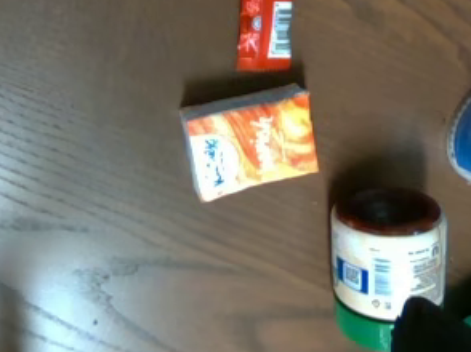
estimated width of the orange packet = 7.2 cm
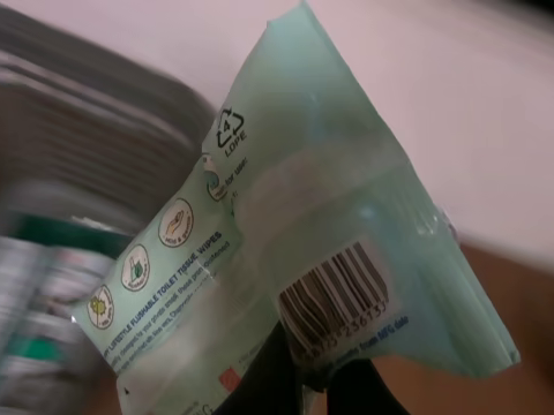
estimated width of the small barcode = 1.6 cm
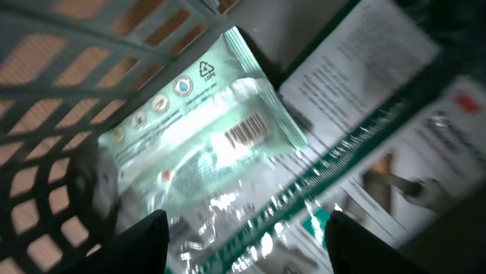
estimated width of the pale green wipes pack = 7.7 cm
